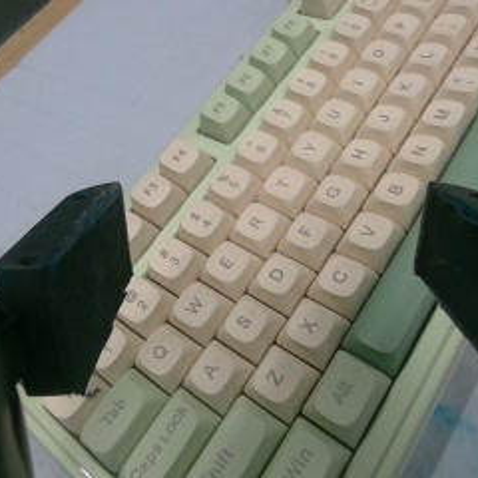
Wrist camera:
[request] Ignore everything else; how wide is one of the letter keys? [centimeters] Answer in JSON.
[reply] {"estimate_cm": 1.7}
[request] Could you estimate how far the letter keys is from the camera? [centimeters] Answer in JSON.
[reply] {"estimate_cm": 16.8}
